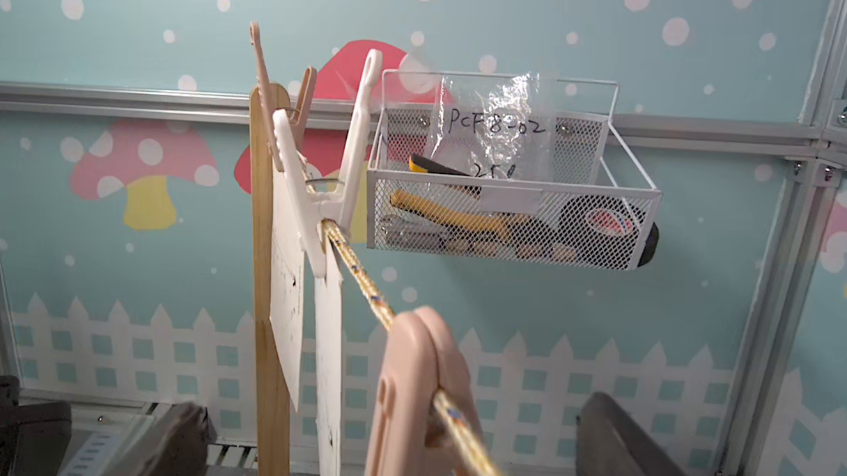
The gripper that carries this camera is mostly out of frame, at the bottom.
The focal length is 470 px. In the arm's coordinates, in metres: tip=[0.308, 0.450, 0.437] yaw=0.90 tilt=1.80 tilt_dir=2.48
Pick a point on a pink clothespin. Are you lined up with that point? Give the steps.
Pink clothespin: at (411, 456)
Spot straight below the gripper: (387, 439)
Offset right in the picture: about 0.005 m
Offset up in the picture: about -0.006 m
Picture right, in the arm's axes = (cos(yaw), sin(yaw)) = (cos(0.90), sin(0.90)) = (0.622, 0.783)
Picture up, in the arm's axes = (-sin(yaw), cos(yaw)) = (-0.783, 0.622)
Move = offset right * picture right + offset up * picture up = 0.005 * (0.622, 0.783) + (-0.006) * (-0.783, 0.622) = (0.008, 0.000) m
New position = tip + move = (0.308, 0.450) + (0.008, 0.000) = (0.316, 0.450) m
Length of the move = sqrt(0.008^2 + 0.000^2) = 0.008 m
Lined up (within 0.02 m)? 0.008 < 0.02, so yes
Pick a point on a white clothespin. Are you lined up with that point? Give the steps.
White clothespin: at (318, 207)
Spot straight below the gripper: (387, 439)
Offset right in the picture: about -0.026 m
Offset up in the picture: about 0.079 m
Picture right, in the arm's axes = (cos(yaw), sin(yaw)) = (cos(0.90), sin(0.90)) = (0.622, 0.783)
Picture up, in the arm's axes = (-sin(yaw), cos(yaw)) = (-0.783, 0.622)
Move = offset right * picture right + offset up * picture up = -0.026 * (0.622, 0.783) + 0.079 * (-0.783, 0.622) = (-0.078, 0.029) m
New position = tip + move = (0.308, 0.450) + (-0.078, 0.029) = (0.230, 0.479) m
Length of the move = sqrt((-0.078)^2 + 0.029^2) = 0.083 m
Lined up (within 0.02 m)? 0.083 >= 0.02, so no
